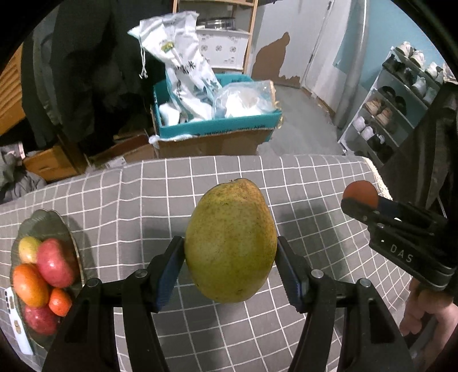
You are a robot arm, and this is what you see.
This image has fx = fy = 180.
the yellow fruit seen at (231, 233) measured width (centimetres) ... 5
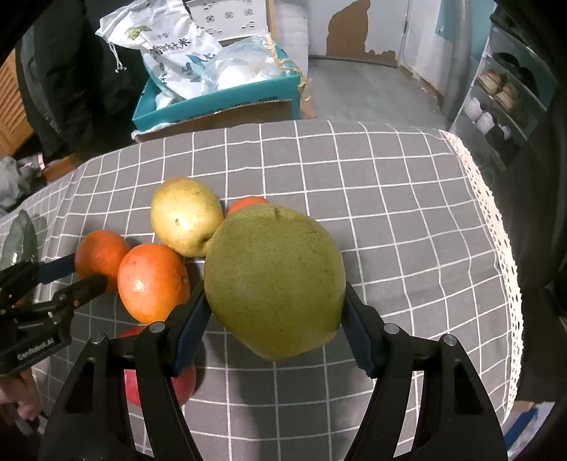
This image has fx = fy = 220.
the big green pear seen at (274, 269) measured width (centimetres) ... 7
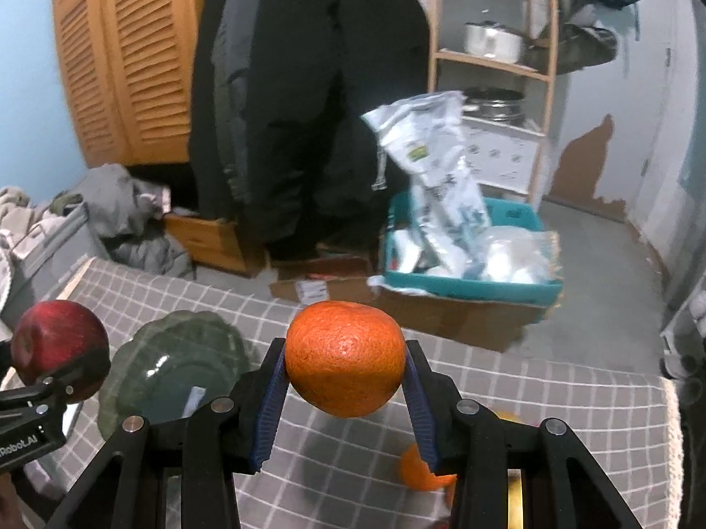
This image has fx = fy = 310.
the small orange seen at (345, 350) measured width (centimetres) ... 4
